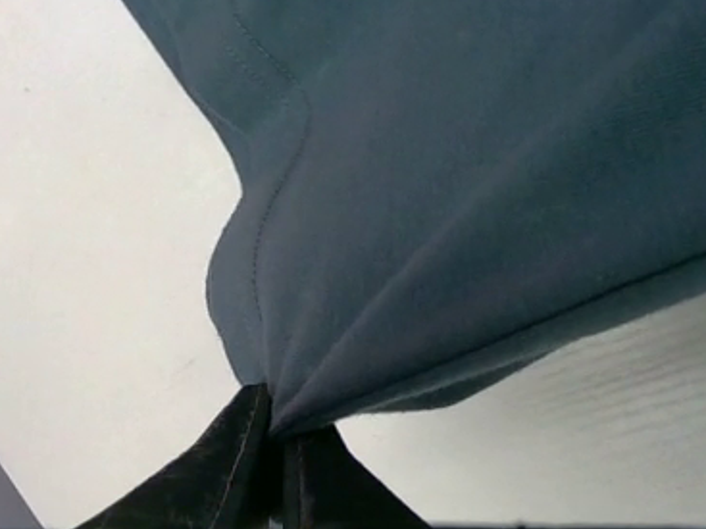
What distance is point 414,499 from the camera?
22.4 centimetres

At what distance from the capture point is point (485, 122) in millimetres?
163

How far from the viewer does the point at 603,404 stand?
0.188 m

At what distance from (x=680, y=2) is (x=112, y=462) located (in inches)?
9.53

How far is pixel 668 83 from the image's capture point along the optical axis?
0.146m

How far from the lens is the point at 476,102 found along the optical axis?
16.6cm

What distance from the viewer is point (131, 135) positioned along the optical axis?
22.7cm

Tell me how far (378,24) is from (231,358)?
0.365 ft

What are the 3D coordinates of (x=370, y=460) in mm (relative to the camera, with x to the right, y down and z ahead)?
(5, 60, 226)

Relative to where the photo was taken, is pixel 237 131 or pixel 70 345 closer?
pixel 237 131

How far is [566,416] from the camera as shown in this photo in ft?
0.633

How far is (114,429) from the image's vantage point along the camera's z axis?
276 millimetres

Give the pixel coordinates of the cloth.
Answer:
(531, 116)

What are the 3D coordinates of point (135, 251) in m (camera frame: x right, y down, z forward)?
(-0.071, -0.004, 0.242)

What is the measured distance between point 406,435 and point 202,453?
0.122 metres

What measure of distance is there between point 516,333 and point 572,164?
0.035 metres

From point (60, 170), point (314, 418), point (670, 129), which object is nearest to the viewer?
point (314, 418)
